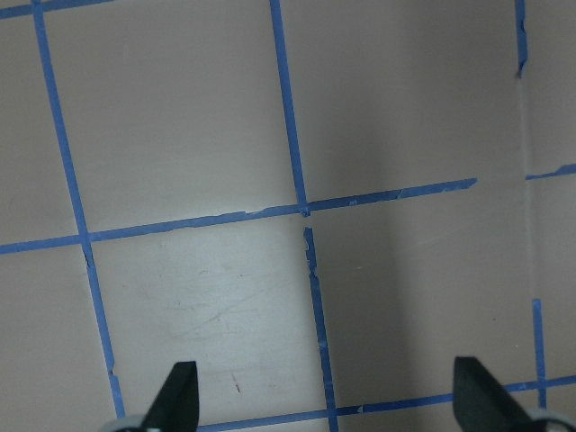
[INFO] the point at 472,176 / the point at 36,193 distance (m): 0.468
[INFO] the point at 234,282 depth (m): 0.462
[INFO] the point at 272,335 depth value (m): 0.470
